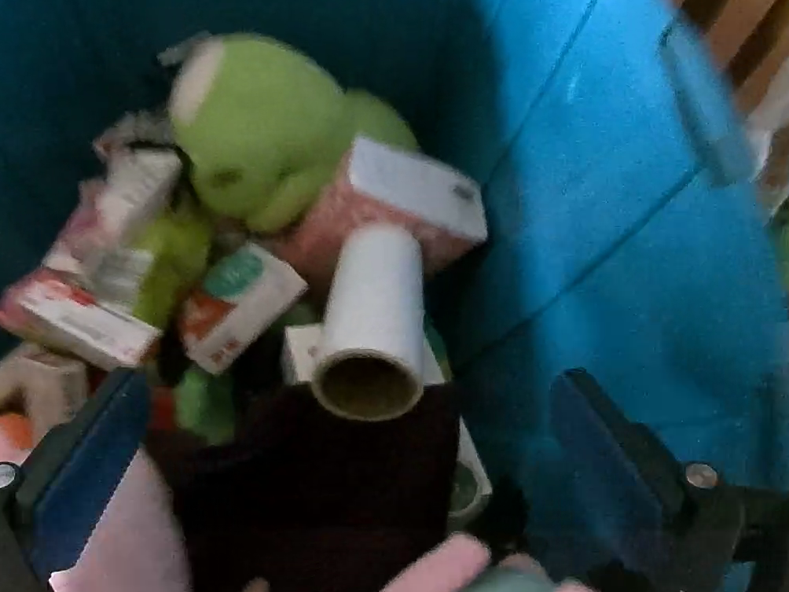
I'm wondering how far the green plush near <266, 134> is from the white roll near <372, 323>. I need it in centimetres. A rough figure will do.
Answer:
My estimate is 14 cm.
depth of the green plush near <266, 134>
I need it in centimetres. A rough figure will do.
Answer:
Roughly 28 cm.
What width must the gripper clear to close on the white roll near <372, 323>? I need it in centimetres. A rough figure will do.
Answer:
About 4 cm.
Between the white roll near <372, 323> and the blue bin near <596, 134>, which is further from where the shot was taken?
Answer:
I think the white roll.
